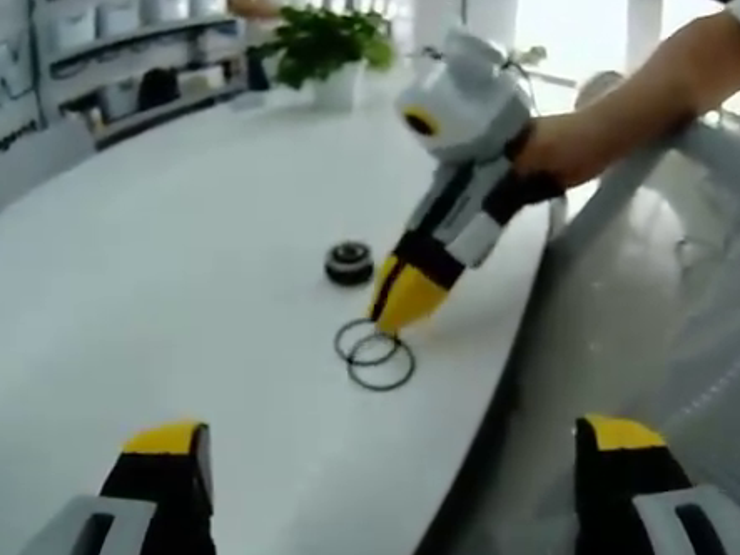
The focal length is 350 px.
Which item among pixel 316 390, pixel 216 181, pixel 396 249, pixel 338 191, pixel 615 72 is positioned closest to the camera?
pixel 316 390

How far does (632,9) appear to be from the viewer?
8.733ft

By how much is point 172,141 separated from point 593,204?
90.1 centimetres

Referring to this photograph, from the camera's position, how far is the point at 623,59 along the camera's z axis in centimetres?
313.4

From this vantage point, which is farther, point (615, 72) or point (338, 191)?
point (615, 72)

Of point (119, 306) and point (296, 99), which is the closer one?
point (119, 306)

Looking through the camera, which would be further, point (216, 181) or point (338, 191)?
point (216, 181)

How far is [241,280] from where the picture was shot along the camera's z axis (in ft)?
1.01

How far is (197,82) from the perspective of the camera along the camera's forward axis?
2040 mm

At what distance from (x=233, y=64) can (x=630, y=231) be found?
3.14 m

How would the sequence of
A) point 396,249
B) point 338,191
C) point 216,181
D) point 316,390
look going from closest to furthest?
point 316,390 → point 396,249 → point 338,191 → point 216,181

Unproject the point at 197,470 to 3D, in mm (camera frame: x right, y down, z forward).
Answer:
(-48, 53, 79)

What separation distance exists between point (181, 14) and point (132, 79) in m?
0.52

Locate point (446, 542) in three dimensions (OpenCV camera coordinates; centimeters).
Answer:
(3.7, 13.6, 14.2)

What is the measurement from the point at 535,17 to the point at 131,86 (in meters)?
4.86

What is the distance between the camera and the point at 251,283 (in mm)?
303

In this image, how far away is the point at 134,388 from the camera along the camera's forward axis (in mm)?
210

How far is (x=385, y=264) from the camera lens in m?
0.26

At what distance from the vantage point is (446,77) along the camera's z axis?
18.4 centimetres

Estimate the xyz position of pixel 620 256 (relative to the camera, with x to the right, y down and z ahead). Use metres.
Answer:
(0.210, -0.015, 0.245)

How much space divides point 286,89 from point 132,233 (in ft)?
3.74

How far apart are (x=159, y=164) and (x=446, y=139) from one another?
2.115 ft

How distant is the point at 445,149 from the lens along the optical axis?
0.22m
